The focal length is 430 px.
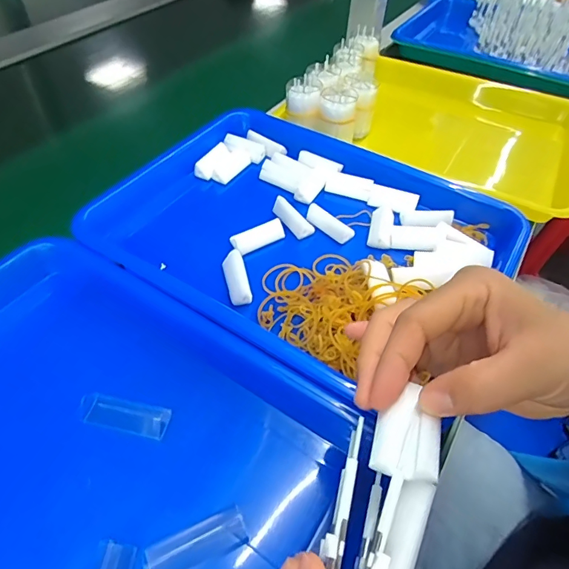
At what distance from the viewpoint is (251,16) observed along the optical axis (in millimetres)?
2166

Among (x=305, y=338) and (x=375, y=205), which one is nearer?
(x=305, y=338)

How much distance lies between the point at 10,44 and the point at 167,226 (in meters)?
0.677

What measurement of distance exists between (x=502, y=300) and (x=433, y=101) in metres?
0.479

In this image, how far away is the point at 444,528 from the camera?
39.1 cm

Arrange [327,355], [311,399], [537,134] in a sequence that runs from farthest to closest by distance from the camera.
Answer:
[537,134], [327,355], [311,399]

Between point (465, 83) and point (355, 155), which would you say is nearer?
point (355, 155)

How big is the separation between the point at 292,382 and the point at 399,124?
1.633ft

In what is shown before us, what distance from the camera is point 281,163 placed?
0.429 meters

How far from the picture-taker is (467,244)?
0.356 m

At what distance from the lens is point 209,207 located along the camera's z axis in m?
0.417

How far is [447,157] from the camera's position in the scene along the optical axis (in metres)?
0.653

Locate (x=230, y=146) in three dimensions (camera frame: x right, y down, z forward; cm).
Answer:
(-5.7, -14.5, 45.1)

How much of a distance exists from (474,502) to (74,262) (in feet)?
1.328

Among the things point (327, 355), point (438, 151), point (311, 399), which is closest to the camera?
point (311, 399)

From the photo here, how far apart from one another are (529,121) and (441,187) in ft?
0.799

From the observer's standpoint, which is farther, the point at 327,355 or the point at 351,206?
the point at 351,206

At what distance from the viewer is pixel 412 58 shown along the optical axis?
0.658 m

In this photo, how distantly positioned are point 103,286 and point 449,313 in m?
0.250

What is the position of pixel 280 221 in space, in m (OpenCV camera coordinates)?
(-0.003, -0.056, 0.380)

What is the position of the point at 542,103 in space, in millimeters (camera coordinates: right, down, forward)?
(324, -228, 539)

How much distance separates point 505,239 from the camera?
383 mm

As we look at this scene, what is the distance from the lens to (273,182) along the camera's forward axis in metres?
0.427
